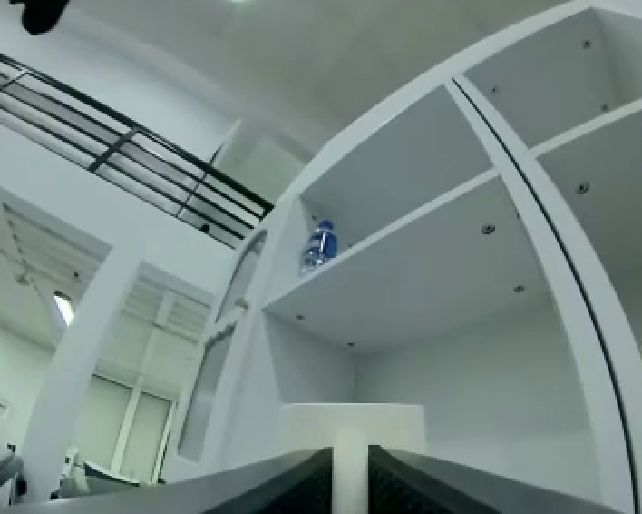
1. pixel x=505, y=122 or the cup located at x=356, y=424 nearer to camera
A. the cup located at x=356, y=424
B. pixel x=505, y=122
A
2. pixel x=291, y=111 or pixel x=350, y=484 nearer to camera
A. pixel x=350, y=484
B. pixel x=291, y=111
A
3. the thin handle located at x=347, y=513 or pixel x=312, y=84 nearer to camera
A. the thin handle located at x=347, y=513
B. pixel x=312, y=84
A
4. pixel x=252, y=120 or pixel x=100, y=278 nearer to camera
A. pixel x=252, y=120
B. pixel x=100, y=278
B
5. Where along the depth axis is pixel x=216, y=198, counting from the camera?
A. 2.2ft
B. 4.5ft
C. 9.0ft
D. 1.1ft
C
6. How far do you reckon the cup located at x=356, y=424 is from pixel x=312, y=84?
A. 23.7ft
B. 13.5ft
B
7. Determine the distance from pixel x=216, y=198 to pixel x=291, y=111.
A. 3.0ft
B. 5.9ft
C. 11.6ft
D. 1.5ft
B
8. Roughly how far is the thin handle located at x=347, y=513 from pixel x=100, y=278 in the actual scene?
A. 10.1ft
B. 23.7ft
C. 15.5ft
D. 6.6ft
D
